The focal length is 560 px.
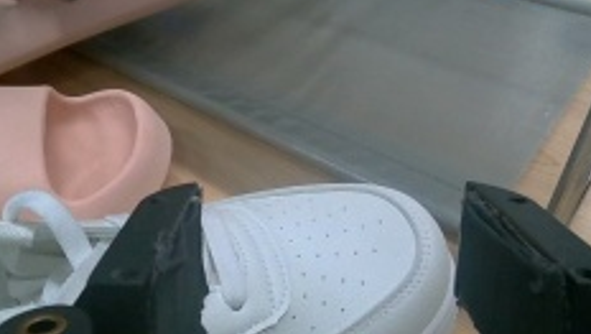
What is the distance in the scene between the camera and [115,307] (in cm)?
7.3

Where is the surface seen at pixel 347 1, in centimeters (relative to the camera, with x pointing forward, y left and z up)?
(45.2, -4.2, 13.3)

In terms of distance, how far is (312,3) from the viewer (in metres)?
0.453

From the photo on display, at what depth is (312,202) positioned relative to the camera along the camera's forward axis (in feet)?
0.728

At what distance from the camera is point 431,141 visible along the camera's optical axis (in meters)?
0.327

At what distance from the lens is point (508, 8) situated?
17.04 inches

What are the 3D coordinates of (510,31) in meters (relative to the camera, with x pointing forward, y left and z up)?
(0.409, -0.156, 0.098)

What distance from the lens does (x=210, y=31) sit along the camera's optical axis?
0.431 meters

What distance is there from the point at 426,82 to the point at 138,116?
18.7cm

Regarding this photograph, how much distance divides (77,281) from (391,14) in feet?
1.144

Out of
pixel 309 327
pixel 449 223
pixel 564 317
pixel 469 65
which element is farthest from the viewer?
pixel 469 65

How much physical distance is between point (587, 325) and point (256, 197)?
165mm

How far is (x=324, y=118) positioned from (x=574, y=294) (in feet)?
0.923

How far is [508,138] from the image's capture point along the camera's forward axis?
0.325 metres

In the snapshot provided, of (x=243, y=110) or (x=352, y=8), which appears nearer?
(x=243, y=110)

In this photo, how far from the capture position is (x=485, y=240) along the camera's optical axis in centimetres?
9.2

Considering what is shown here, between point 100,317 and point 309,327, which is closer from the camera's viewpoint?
point 100,317

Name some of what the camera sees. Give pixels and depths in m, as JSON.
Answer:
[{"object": "white sneaker", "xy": [281, 271], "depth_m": 0.186}]
